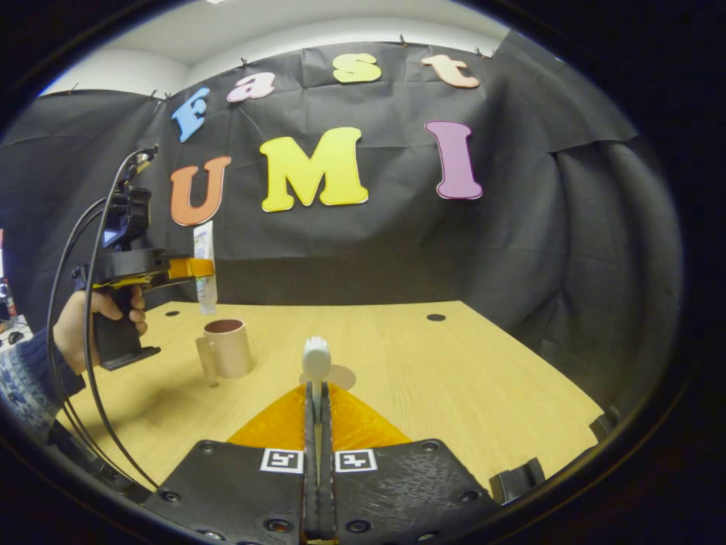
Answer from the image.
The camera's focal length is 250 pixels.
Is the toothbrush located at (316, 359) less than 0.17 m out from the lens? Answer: yes
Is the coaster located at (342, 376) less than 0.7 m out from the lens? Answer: yes
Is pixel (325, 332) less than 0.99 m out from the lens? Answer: yes
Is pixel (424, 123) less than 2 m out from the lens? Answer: yes
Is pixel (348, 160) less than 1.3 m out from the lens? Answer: yes
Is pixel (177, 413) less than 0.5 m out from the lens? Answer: yes
